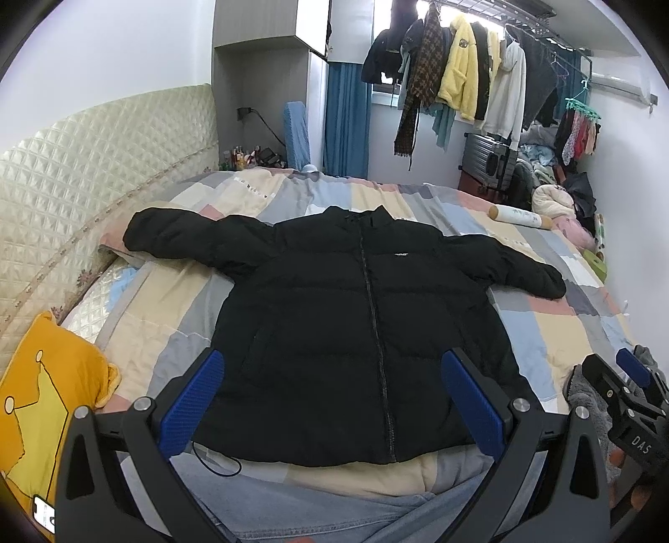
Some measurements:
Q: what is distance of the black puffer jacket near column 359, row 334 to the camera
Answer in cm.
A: Depth: 42.0 centimeters.
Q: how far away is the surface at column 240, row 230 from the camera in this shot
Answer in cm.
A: The camera is 58.1 centimeters from the surface at column 240, row 230.
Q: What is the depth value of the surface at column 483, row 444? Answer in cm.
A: 6.1 centimeters or so.
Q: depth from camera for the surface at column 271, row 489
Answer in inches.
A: I'd say 10.1 inches.
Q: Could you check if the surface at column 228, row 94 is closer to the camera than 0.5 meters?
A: nope
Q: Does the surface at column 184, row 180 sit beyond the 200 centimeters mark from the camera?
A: nope
